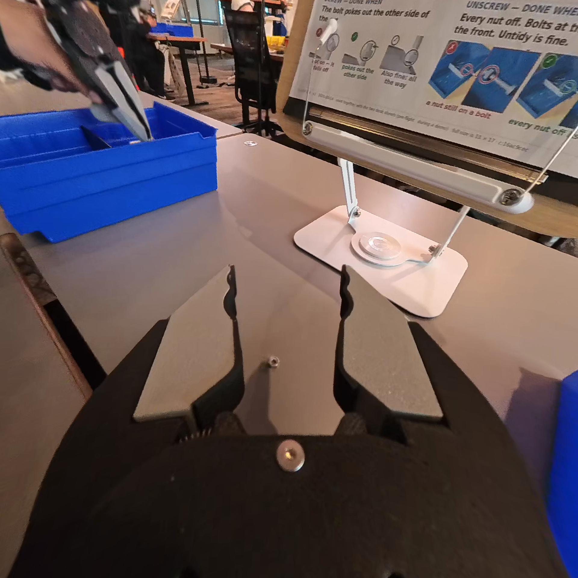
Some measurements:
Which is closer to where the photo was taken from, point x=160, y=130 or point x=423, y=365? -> Point x=423, y=365
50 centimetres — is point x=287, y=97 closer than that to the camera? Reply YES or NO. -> YES
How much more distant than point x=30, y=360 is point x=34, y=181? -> 5.0 centimetres
